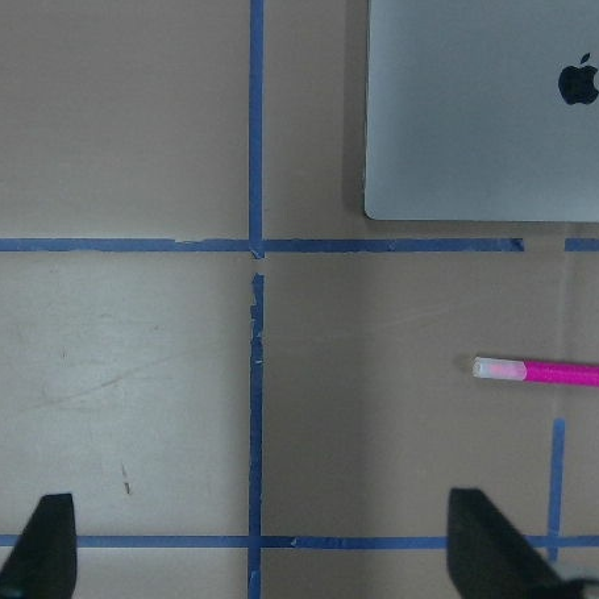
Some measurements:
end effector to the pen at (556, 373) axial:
30.9 centimeters.
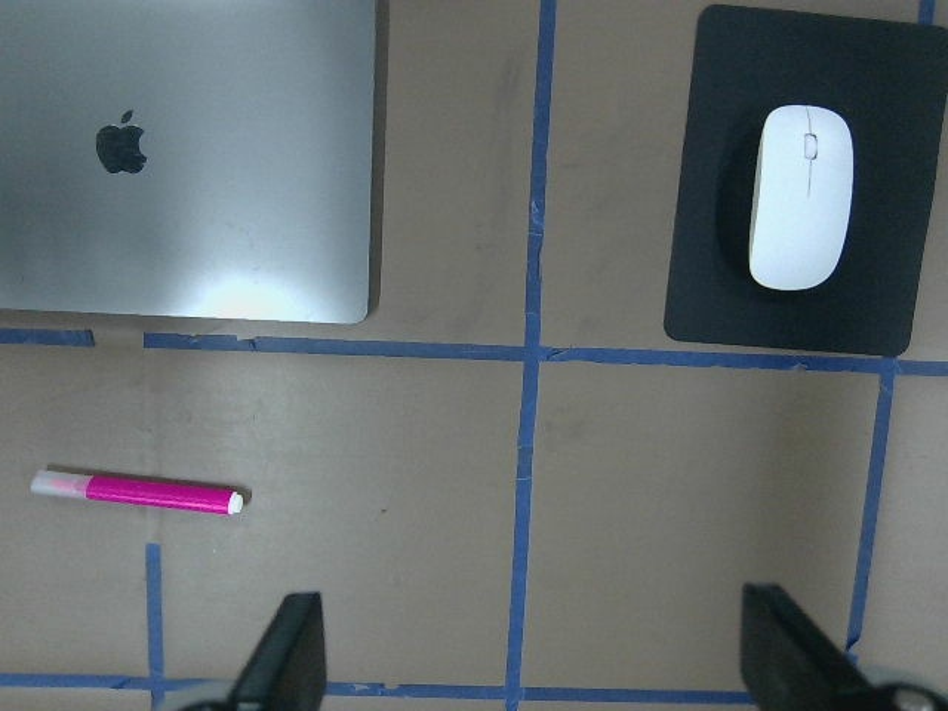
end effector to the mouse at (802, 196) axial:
26.8 centimeters.
